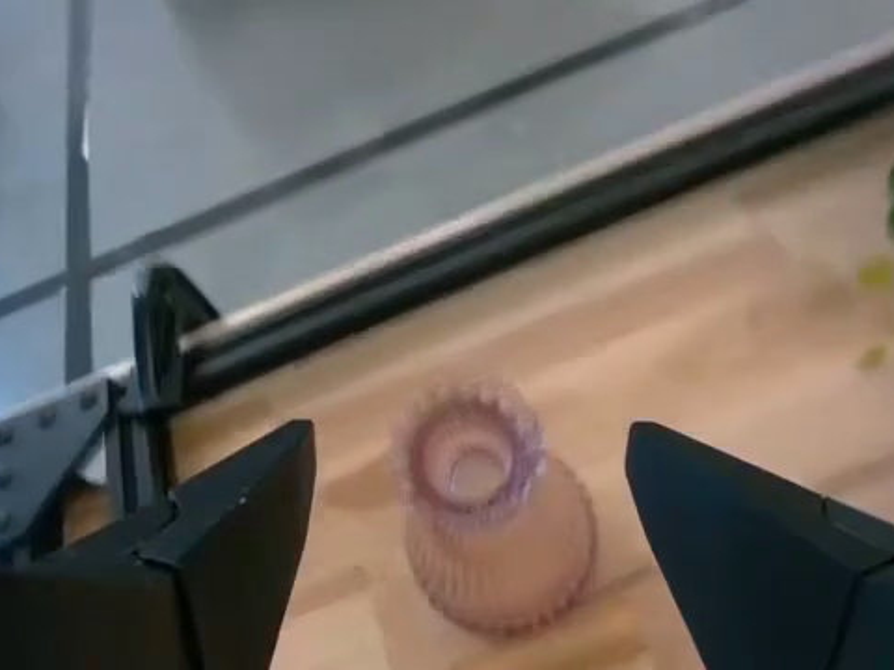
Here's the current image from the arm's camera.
Input: If the image were flipped only top to bottom, which side of the bracket at 62,447 would the black metal rail at 565,222 be on, left or right?
Output: right
Input: In pixel coordinates where y counts downward from the top row, which of the black metal rail at 565,222 or the bracket at 62,447 has the smaller y value?
Output: the black metal rail
Input: In pixel coordinates where y counts downward from the top row, which of the black metal rail at 565,222 or the bracket at 62,447 has the smaller y value?
Output: the black metal rail
Input: Would moving the gripper leftward in the image take it from the black metal rail at 565,222 toward the bracket at 62,447?
Output: yes
